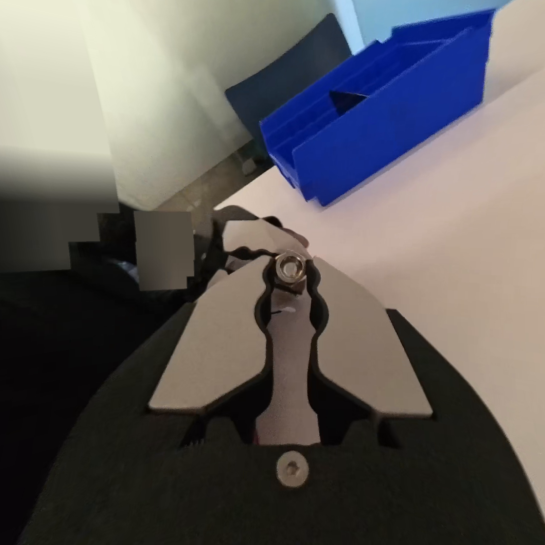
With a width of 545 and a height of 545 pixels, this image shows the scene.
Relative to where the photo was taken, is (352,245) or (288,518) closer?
(288,518)

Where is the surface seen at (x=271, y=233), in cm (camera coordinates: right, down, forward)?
(0.0, -2.6, 18.6)

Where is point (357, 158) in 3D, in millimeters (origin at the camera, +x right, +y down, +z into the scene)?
(118, -154, 367)

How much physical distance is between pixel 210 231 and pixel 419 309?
19.5cm

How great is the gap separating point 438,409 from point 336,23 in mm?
1274

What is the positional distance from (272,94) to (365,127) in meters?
0.826

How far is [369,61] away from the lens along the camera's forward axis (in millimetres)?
470

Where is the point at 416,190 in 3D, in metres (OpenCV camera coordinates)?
(0.178, -0.101, 0.326)

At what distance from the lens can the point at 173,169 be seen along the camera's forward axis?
1242 millimetres

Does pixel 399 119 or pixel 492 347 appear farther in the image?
pixel 399 119

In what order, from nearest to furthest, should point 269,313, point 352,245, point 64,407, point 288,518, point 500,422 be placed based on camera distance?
point 288,518, point 269,313, point 500,422, point 64,407, point 352,245

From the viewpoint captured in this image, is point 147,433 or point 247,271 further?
point 247,271

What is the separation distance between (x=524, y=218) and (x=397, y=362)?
26.0cm

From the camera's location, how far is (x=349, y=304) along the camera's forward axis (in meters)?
0.091

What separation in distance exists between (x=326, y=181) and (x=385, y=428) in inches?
14.16

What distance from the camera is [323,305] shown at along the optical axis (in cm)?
9.1

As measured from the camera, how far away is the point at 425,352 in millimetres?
73

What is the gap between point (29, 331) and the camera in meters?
0.188

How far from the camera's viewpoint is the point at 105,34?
0.971 metres

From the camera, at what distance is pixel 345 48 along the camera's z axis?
96.2cm

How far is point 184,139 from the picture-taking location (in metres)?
1.194

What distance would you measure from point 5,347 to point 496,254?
14.32 inches

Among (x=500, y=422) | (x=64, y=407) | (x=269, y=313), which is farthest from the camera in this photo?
(x=64, y=407)
